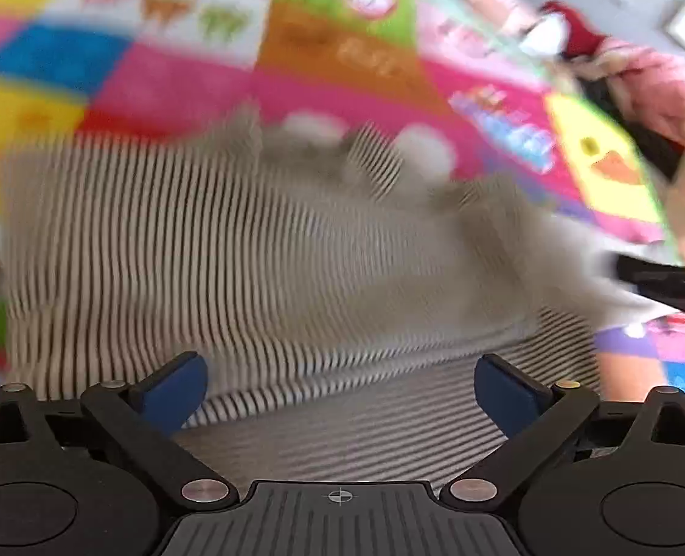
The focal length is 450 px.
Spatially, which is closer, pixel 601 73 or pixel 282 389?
pixel 282 389

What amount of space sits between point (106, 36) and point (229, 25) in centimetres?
11.2

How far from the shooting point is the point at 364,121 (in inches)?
12.50

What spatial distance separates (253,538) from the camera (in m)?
0.052

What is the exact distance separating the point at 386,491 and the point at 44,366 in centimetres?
12.8

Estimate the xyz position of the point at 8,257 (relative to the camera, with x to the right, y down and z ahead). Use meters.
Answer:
(-0.131, -0.006, 0.143)

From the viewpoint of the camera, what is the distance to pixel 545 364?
9.77 inches

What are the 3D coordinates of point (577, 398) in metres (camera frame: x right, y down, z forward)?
(0.052, 0.027, 0.089)

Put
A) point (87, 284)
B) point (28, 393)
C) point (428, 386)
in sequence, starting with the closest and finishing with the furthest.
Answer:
point (28, 393), point (87, 284), point (428, 386)

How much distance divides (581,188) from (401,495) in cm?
50.3

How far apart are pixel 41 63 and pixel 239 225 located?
0.190 meters

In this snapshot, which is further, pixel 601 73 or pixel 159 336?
pixel 601 73

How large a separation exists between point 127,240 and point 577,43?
3.861ft

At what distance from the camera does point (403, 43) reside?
19.42 inches

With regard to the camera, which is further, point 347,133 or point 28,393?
point 347,133

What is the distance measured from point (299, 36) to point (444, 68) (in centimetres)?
21.2

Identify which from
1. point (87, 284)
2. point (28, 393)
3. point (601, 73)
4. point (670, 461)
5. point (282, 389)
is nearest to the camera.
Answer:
point (670, 461)

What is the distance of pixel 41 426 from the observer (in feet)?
0.233

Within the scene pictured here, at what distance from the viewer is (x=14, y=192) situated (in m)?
0.149

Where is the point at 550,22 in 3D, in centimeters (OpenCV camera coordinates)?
(52.3, -62.9, 91.6)

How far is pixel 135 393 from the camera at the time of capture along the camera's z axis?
0.099 metres

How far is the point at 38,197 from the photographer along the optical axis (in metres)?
0.150

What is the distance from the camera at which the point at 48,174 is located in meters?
0.154
